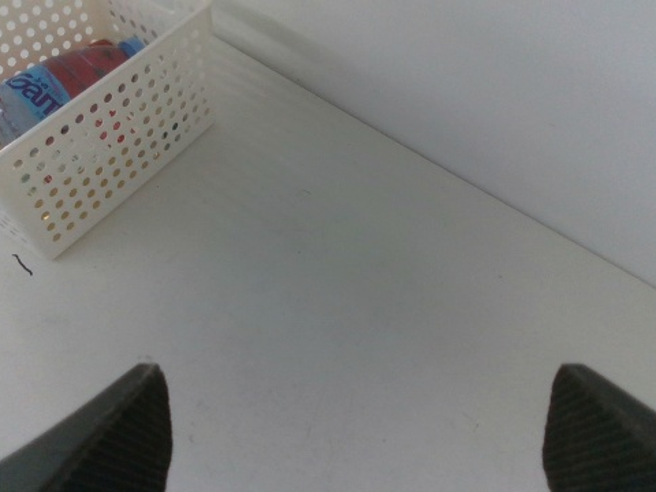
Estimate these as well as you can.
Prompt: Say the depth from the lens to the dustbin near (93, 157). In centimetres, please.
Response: roughly 53.1 centimetres

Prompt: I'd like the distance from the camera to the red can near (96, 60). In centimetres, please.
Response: roughly 60.0 centimetres

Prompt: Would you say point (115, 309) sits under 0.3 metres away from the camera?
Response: no

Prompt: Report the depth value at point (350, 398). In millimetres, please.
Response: roughly 501 millimetres

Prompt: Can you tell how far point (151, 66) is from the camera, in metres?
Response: roughly 0.528 metres

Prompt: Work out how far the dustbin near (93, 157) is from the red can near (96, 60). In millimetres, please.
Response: roughly 126 millimetres

